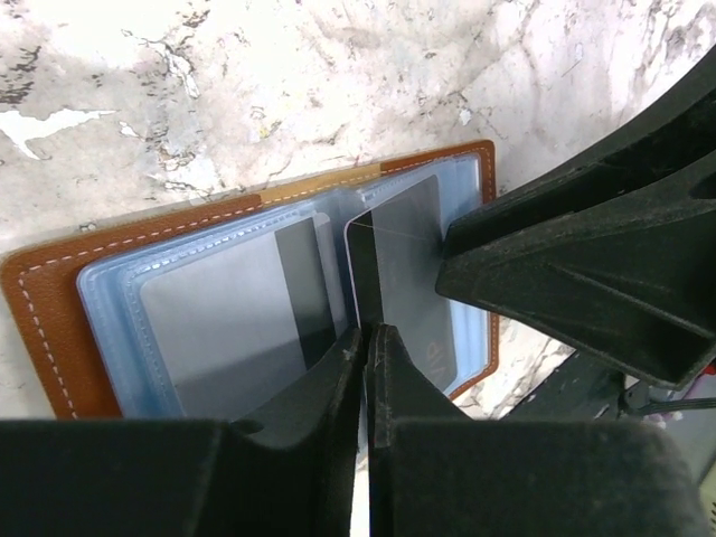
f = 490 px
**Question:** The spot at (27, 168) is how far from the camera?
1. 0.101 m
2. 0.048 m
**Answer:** 1. 0.101 m

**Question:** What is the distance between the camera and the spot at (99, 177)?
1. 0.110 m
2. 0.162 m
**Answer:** 1. 0.110 m

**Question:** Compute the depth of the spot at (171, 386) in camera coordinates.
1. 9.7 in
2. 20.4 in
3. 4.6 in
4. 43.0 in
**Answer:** 3. 4.6 in

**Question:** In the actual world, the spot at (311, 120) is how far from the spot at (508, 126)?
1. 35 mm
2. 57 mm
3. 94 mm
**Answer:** 3. 94 mm

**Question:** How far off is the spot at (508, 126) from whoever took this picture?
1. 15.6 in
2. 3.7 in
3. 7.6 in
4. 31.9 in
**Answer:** 3. 7.6 in

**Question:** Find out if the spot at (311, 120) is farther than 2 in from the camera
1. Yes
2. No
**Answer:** 1. Yes

